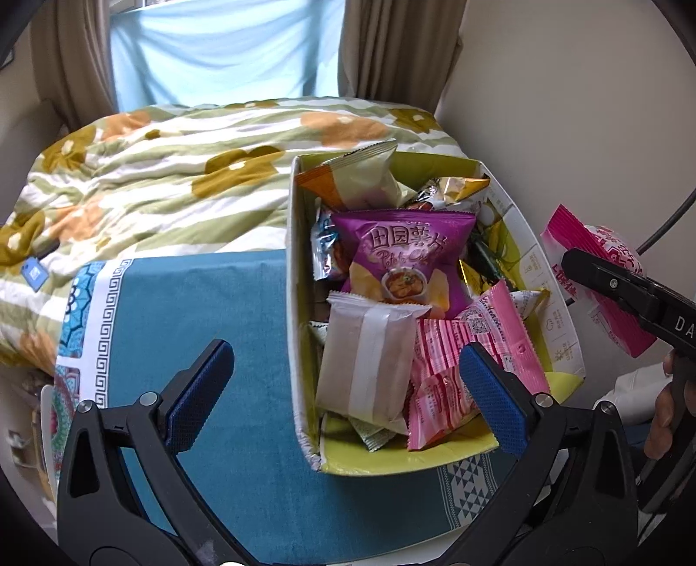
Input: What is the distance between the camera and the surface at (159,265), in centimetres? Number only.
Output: 32.9
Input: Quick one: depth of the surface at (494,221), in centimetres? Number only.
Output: 30.3
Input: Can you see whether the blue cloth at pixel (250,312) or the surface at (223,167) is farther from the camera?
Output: surface at (223,167)
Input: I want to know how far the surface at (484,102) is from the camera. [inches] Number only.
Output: 30.0
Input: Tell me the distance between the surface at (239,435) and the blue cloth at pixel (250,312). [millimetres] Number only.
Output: 149
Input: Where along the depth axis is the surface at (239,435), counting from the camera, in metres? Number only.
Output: 0.227
